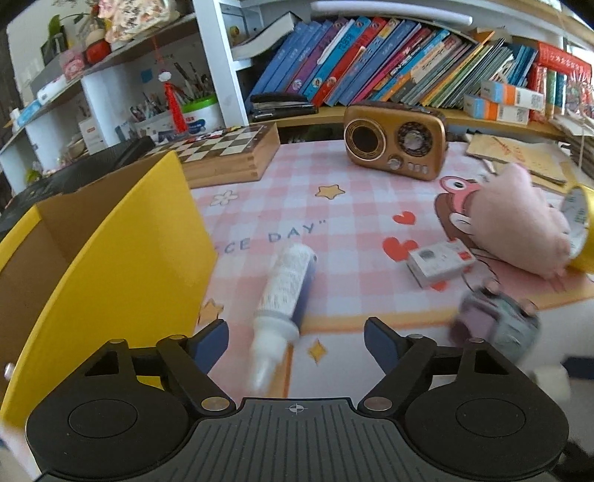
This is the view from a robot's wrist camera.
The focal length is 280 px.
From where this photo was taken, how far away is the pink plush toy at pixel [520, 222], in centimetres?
16.9 cm
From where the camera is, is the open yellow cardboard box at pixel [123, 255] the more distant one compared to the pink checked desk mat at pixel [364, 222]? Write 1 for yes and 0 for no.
0
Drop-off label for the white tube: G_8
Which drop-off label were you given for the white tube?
The drop-off label for the white tube is G_8.
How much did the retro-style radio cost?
I can't tell the radio's price from this photo.
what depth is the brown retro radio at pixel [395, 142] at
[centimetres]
31.0 cm
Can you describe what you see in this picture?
My gripper is over a cluttered table with a pink checked mat, a white tube, a retro-style radio, a pink plush toy and an open yellow box, with shelves of books behind.
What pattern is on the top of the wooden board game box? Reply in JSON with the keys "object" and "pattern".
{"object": "wooden board game box", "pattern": "checkerboard"}
